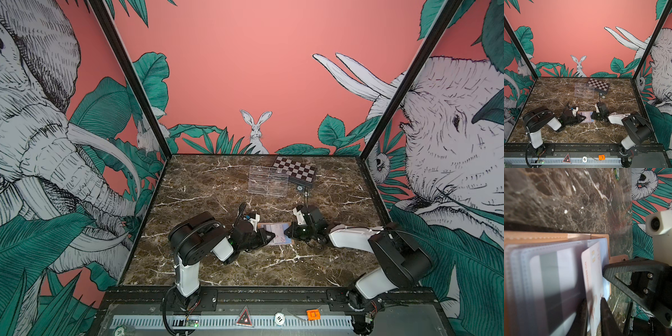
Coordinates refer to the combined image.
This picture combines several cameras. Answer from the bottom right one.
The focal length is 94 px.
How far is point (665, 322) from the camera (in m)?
0.11
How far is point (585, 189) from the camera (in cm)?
11.6
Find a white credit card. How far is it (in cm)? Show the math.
Position in the image: (592, 278)
Opposite edges: (590, 246), (597, 328)
Apparent span = sqrt((597 - 590)**2 + (328 - 246)**2) = 82 px
Actual span ~ 8.9 cm
Distance = focal length * actual span / apparent span = 94 * 8.9 / 82 = 10.2 cm
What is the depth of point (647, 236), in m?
0.58
